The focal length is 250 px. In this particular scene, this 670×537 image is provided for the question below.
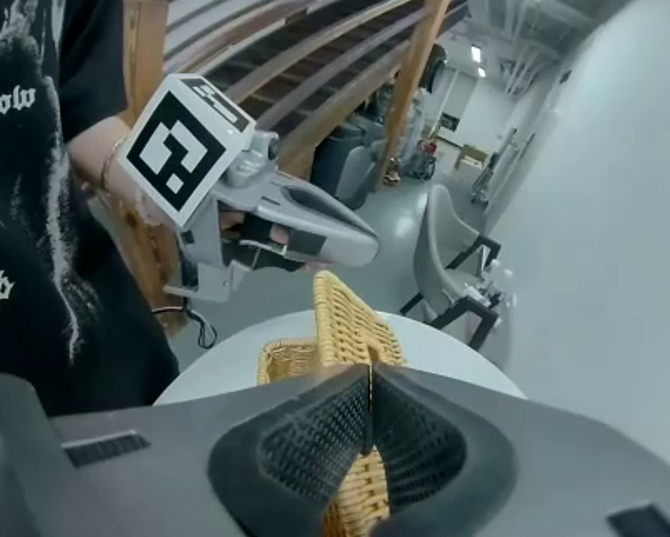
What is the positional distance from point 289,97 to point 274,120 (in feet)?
0.46

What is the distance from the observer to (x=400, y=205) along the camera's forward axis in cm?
262.8

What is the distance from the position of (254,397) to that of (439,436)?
56 millimetres

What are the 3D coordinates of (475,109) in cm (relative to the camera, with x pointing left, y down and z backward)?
(-235.5, -271.2, -339.5)

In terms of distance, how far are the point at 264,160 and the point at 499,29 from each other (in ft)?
14.85

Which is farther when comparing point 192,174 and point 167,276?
point 167,276

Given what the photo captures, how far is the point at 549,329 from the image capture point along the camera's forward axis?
2.116 feet

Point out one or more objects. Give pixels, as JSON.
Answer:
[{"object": "woven lid", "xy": [344, 327]}]

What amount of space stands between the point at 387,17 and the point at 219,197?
2.42 metres

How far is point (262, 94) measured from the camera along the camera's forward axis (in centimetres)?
156.4

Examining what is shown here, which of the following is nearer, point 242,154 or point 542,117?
point 242,154

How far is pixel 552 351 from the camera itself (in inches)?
22.67

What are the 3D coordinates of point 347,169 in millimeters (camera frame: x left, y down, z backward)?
(-84, -750, -1826)

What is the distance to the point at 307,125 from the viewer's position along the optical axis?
4.456 ft

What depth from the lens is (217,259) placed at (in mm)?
172

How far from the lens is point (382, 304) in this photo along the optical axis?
159.3 cm

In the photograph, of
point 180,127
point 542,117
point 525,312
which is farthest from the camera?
point 542,117

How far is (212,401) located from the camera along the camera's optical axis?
0.07 metres
